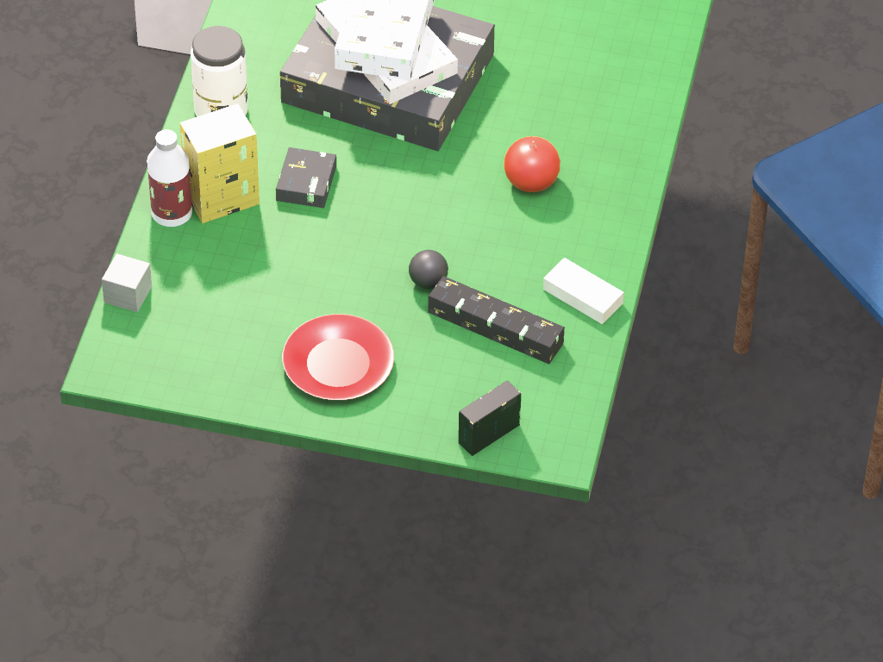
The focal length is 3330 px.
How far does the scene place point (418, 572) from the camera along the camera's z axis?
18.386ft

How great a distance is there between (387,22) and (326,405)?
0.632 meters

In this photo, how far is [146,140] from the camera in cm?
623.7

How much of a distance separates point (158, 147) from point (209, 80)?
0.191 metres

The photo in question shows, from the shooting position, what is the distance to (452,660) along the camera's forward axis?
549.0 centimetres

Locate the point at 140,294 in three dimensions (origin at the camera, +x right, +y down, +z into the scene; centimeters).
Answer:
(-42.7, -5.2, 472.7)

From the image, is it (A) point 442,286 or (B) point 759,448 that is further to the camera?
(B) point 759,448

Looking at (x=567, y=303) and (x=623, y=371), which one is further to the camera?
(x=623, y=371)

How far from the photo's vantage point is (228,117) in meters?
4.776

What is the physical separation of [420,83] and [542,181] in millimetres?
243

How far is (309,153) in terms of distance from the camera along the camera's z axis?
192.98 inches

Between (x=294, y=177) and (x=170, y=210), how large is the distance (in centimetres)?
19.2

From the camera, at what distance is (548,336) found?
15.310 ft

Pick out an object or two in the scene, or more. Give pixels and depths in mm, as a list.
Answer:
- box (222, 162): 4767 mm

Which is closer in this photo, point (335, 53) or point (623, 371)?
point (335, 53)

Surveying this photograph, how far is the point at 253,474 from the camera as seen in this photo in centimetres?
573.4

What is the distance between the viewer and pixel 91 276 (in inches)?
236.97

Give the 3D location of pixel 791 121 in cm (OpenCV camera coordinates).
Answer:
(66.1, -39.7, 628.7)
